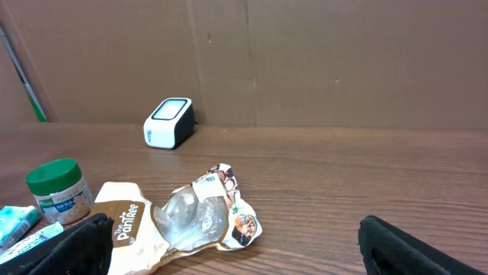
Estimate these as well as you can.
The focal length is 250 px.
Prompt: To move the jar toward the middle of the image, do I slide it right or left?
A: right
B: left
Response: A

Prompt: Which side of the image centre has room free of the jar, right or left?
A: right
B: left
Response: A

